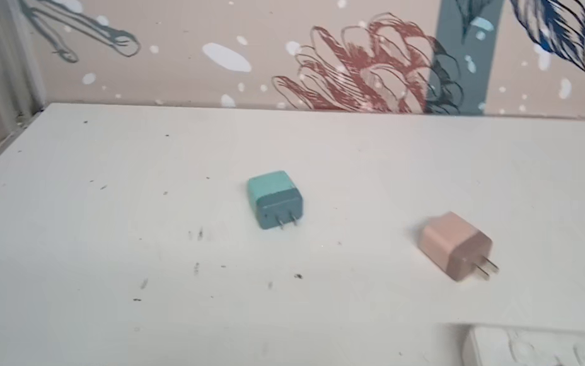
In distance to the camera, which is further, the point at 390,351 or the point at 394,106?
the point at 394,106

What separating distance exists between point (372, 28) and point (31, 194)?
0.42 meters

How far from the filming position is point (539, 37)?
0.54 m

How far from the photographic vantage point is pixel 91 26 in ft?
1.82

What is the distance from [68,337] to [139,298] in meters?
0.05

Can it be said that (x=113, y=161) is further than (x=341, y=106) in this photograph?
No

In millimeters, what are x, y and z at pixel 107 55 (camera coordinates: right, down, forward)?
(-243, -161, 575)

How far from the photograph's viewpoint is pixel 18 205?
42.4cm

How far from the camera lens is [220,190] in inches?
17.22

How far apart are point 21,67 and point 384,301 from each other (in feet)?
1.75

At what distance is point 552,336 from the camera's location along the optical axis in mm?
278

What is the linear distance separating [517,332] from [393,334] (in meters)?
0.08

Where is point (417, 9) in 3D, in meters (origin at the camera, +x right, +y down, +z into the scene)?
(0.164, -0.211, 0.525)

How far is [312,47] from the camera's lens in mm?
559

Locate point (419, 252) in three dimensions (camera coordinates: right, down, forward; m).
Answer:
(0.114, 0.056, 0.373)

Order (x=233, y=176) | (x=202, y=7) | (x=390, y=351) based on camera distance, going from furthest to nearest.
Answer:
(x=202, y=7)
(x=233, y=176)
(x=390, y=351)

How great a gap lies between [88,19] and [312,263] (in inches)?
16.49

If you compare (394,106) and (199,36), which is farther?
(394,106)

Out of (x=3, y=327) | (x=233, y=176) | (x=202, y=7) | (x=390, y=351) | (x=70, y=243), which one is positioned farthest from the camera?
(x=202, y=7)

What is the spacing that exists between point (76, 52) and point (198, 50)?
16.0cm

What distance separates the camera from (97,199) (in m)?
0.43

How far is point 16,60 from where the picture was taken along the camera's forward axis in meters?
0.56

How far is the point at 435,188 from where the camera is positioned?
43.9 cm
